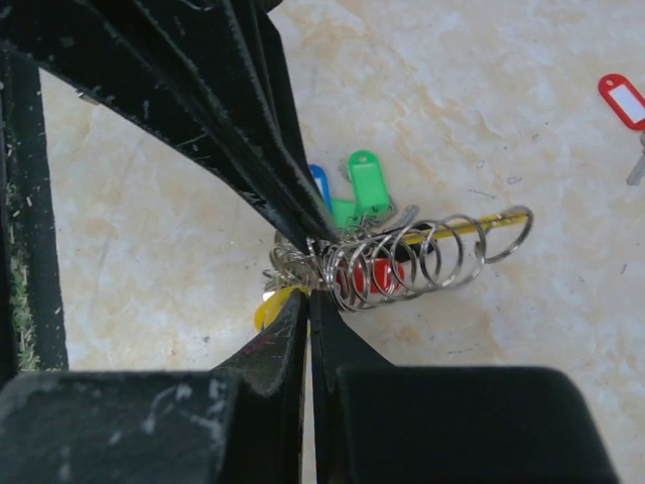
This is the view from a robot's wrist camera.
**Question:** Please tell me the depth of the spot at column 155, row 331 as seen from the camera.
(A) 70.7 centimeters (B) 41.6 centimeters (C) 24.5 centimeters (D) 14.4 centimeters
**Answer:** C

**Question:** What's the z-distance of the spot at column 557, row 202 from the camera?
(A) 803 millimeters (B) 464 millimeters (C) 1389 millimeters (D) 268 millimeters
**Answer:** D

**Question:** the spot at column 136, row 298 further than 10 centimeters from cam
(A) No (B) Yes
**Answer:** B

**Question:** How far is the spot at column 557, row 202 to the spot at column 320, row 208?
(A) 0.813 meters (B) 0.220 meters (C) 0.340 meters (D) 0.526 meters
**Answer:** B

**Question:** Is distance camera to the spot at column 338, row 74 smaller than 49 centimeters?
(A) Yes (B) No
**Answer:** A

